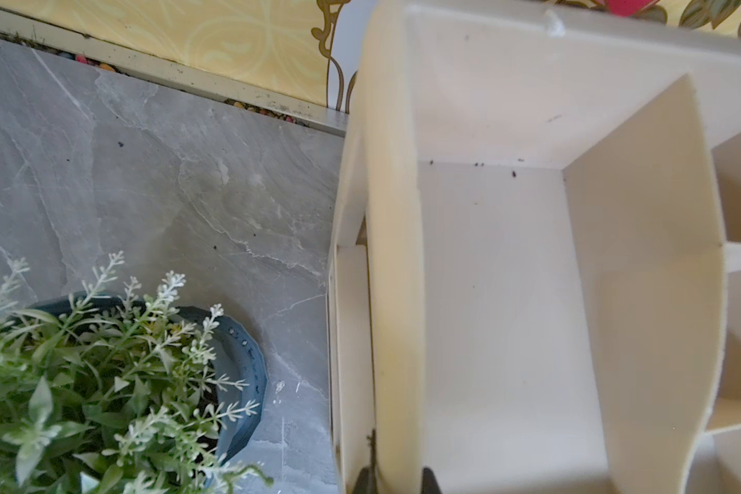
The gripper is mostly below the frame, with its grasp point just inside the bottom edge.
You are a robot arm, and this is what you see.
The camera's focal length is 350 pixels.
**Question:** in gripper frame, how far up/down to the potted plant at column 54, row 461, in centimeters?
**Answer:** 3.4 down

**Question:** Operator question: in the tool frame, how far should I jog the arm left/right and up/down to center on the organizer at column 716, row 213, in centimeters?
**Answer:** 9.6 to the right; 6.1 up

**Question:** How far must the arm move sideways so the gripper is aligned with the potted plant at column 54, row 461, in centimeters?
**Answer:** 13.8 to the left

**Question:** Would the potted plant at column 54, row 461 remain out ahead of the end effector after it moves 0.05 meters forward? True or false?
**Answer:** false

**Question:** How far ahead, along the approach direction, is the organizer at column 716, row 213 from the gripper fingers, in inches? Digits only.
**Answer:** 1.5

